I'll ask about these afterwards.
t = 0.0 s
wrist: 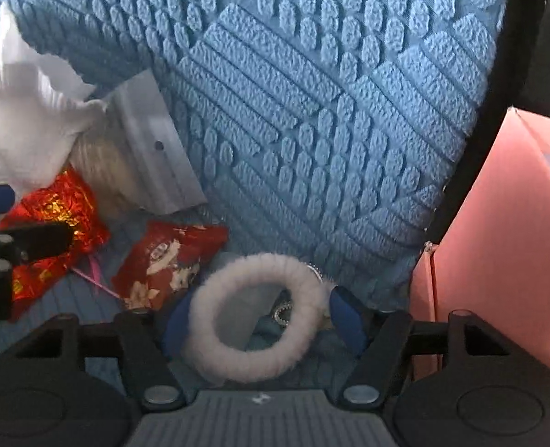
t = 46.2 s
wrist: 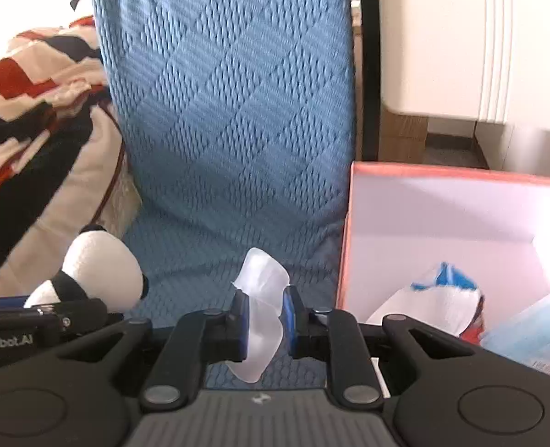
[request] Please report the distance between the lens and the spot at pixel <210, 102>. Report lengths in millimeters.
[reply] 425 millimeters.
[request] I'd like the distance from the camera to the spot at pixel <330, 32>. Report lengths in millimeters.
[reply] 328 millimeters.
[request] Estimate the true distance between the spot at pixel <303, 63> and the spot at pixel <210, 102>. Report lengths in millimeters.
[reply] 137 millimeters.
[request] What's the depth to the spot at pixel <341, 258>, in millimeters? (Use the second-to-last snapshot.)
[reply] 183 millimeters.
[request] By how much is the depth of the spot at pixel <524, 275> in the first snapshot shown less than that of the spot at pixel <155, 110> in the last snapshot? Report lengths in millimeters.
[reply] 370 millimeters.
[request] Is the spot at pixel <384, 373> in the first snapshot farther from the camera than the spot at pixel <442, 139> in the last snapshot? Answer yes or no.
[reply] No.
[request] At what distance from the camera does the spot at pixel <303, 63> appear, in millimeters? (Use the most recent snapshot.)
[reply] 362 millimeters.
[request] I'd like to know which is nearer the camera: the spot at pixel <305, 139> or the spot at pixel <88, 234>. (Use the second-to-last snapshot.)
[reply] The spot at pixel <305, 139>.
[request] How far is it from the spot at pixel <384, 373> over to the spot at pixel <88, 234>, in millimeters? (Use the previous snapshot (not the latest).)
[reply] 182 millimeters.
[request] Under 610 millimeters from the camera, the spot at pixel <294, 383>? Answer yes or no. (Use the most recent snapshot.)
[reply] Yes.
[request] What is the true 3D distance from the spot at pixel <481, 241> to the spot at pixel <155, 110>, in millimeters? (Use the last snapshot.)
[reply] 507 millimeters.
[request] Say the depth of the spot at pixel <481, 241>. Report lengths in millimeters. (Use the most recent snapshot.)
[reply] 427 millimeters.
